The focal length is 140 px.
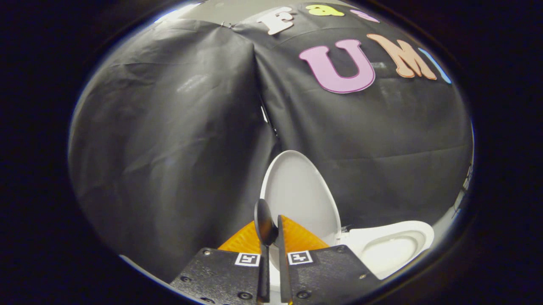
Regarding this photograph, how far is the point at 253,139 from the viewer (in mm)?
451

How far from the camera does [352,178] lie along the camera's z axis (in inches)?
18.35

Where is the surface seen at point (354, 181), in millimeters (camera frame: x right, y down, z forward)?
(310, 118, 464)

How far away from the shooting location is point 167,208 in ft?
0.68

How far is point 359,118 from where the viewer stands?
16.08 inches

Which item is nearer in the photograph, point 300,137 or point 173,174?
point 173,174

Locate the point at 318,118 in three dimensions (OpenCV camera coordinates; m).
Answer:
(0.163, -0.156, 0.482)

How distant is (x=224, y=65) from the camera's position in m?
0.39

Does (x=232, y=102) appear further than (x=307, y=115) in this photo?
No

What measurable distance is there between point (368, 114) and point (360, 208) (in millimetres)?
446

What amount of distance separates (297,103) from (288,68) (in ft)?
0.67

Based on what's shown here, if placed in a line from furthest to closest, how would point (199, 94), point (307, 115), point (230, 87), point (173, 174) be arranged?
point (307, 115)
point (230, 87)
point (199, 94)
point (173, 174)

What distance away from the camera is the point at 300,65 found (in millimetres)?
458

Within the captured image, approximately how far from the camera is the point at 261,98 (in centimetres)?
54.5

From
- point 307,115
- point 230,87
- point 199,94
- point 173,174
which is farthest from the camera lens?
point 307,115

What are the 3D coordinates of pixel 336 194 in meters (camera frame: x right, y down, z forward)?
(0.254, 0.190, 0.509)

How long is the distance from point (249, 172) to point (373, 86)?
0.57 metres

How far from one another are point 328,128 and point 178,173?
0.50 m

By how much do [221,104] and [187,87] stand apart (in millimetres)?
133

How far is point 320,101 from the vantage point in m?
0.46

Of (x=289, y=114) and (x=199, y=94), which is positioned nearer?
(x=199, y=94)

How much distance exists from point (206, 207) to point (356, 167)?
0.51m

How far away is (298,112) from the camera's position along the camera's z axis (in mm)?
507
